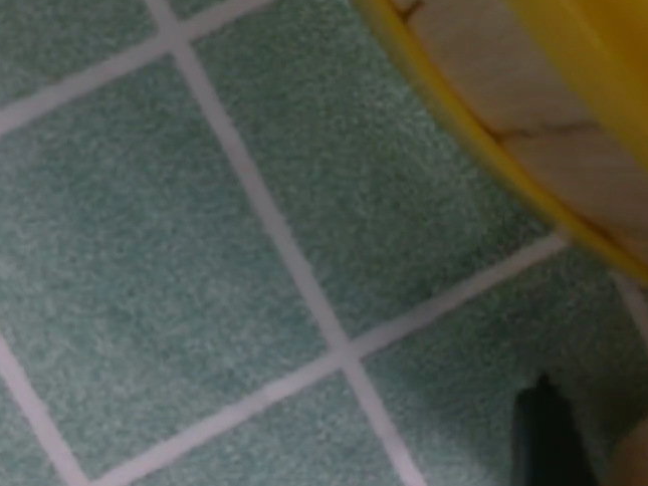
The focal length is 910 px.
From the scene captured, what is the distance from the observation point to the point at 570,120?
0.283 ft

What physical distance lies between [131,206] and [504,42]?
59 millimetres

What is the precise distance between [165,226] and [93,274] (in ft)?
0.04

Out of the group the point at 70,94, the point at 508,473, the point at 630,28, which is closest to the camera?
the point at 630,28

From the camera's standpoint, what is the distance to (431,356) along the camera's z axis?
0.424ft

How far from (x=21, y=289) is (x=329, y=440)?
4.7cm

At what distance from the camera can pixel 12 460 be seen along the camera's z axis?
12.4 centimetres

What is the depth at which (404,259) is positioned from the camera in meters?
0.13

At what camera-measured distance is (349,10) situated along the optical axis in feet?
0.40

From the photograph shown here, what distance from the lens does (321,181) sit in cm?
12.5

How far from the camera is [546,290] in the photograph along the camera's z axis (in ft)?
0.43

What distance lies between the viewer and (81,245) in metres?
0.12

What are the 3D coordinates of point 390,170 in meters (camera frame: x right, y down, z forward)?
(0.009, -0.010, 0.126)

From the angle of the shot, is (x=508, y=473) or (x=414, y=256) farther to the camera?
(x=414, y=256)

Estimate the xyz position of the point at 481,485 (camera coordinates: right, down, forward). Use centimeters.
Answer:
(2.3, 3.5, 13.2)

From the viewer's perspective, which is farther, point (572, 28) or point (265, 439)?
point (265, 439)

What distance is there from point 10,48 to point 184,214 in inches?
1.21

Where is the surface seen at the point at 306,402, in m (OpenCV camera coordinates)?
(-0.002, 0.022, 0.128)

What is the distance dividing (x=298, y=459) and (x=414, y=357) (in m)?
0.02

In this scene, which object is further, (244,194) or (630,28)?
(244,194)

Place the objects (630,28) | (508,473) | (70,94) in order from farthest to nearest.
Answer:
(70,94) → (508,473) → (630,28)

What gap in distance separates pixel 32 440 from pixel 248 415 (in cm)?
2.9

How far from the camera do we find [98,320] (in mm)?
124
